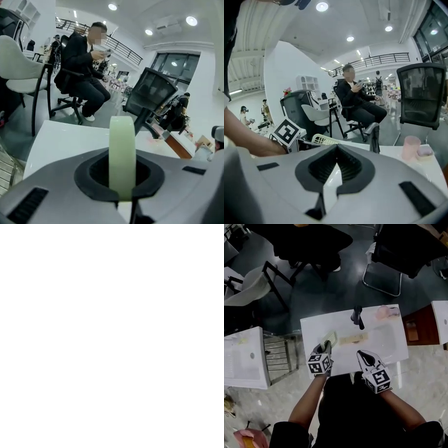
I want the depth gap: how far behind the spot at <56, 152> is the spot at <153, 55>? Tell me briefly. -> by 421.5 cm
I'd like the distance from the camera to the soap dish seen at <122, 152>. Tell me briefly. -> It's roughly 6.0 cm from the lens.
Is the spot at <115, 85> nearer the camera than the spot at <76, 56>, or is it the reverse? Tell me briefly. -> The nearer one is the spot at <76, 56>.
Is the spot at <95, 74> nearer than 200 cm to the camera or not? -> yes
